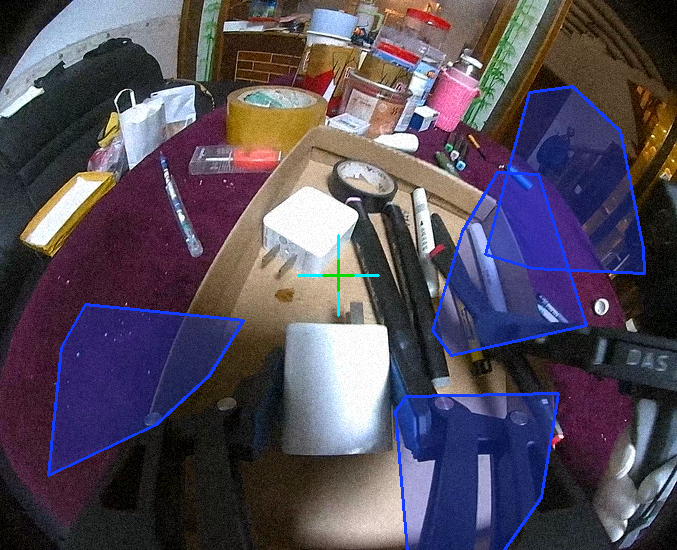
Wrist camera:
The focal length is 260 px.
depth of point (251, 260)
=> Approximately 149 millimetres.
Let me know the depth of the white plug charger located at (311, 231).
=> The depth is 150 millimetres.
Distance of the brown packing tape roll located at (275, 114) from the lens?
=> 192 millimetres.
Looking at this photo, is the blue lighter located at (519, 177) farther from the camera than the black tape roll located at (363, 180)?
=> yes
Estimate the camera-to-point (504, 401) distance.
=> Roughly 143 millimetres.
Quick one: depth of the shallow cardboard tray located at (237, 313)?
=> The camera is 136 millimetres from the shallow cardboard tray located at (237, 313).
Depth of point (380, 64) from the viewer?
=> Maybe 212 millimetres.
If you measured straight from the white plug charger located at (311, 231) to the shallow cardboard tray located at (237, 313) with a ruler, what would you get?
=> ~63 millimetres
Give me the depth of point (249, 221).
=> I'd estimate 136 millimetres.
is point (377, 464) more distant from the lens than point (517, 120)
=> no
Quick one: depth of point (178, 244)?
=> Roughly 148 millimetres.
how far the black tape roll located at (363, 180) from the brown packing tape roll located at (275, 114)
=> 105 millimetres or so.
